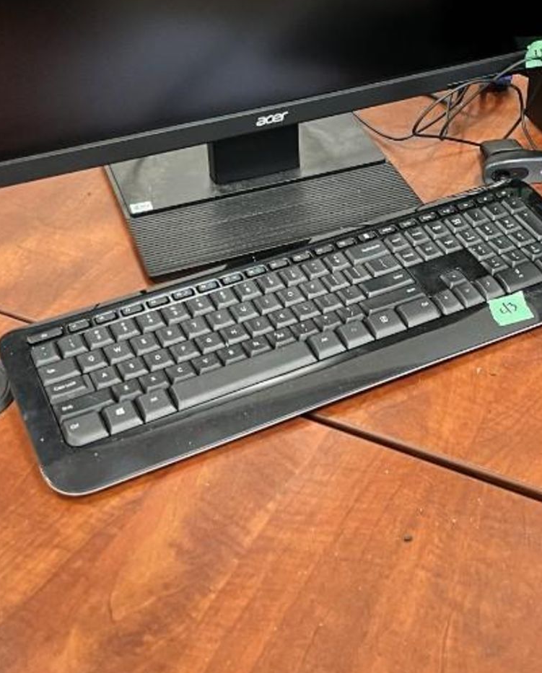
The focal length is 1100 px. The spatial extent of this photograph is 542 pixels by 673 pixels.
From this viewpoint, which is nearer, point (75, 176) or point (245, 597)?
point (245, 597)

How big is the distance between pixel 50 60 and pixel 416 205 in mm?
359

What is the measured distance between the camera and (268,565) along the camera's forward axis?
2.48 feet

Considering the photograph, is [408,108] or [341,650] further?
[408,108]

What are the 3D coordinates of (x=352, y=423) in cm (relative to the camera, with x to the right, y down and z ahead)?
(6, 7, 85)

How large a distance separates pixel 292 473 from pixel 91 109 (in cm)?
35

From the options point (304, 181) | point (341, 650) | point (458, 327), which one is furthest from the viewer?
point (304, 181)

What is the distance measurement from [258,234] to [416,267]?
16 centimetres

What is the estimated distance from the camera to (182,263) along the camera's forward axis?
0.99 m

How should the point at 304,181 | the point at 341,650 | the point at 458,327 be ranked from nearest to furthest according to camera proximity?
1. the point at 341,650
2. the point at 458,327
3. the point at 304,181

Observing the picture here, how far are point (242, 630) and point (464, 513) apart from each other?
0.17 m

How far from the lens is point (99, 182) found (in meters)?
1.12

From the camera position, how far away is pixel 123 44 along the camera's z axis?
35.8 inches

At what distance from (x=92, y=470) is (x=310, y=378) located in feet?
0.59

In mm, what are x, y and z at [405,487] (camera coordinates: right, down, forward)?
(97, 108, 796)

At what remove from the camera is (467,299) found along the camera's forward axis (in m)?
0.91

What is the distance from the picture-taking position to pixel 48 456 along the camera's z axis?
81 cm

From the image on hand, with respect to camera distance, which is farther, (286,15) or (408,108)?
(408,108)

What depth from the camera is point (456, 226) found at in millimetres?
974

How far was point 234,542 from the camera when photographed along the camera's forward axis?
0.77 m

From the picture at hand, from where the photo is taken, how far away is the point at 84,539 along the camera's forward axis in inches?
30.8

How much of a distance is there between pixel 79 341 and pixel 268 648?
0.30 m

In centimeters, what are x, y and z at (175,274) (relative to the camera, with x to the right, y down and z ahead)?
(-8, -6, 98)
